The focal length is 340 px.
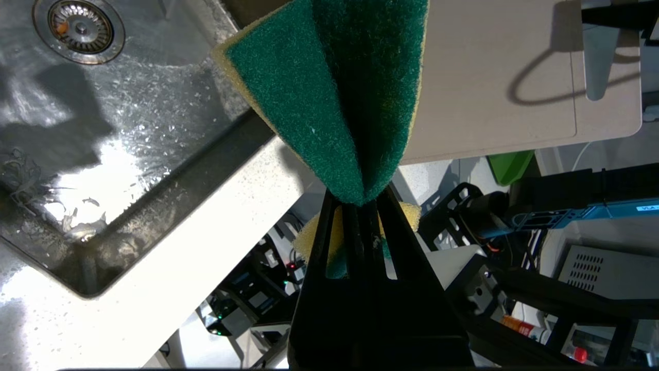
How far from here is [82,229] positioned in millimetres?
532

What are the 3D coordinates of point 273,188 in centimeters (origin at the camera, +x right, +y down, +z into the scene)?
(-8.2, -0.2, 50.3)

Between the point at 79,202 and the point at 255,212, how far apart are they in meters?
0.294

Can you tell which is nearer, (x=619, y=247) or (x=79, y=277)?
(x=79, y=277)

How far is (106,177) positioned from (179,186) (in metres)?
0.113

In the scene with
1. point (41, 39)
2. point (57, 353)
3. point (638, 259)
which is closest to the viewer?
point (57, 353)

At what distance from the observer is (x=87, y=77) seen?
539 millimetres

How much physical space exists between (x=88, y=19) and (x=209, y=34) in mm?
193

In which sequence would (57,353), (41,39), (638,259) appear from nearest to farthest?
(57,353), (41,39), (638,259)

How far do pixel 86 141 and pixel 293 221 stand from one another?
79.2cm

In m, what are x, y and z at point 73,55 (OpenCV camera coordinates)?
(-0.401, -0.213, 0.527)

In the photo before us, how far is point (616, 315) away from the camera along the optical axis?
0.293 m

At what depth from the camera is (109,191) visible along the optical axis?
0.557m

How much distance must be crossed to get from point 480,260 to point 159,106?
22.62 inches

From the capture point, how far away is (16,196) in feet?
1.591

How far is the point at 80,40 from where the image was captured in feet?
1.746

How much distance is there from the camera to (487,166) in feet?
2.888

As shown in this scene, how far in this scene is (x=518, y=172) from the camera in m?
0.960

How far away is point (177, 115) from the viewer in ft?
2.035

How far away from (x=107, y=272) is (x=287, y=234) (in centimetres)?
85.6

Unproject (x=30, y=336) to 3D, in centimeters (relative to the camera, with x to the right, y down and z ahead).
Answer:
(-30.3, 14.9, 34.1)

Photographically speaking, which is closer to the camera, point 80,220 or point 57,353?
point 57,353

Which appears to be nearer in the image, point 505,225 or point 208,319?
point 505,225
